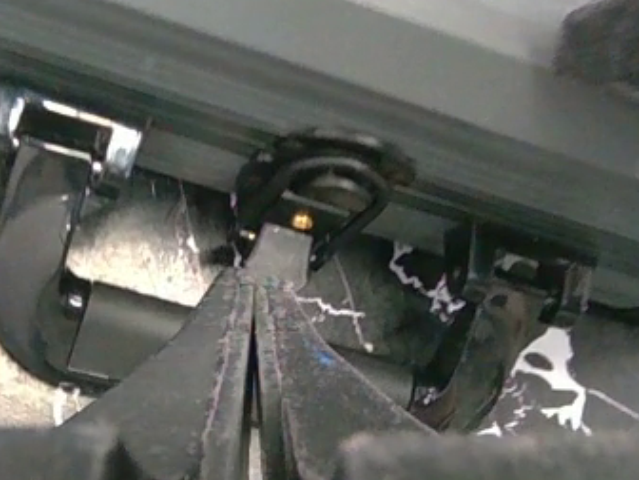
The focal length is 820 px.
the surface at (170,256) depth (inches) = 9
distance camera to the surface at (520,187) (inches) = 7
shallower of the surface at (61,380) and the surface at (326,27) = surface at (326,27)
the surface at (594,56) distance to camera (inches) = 6
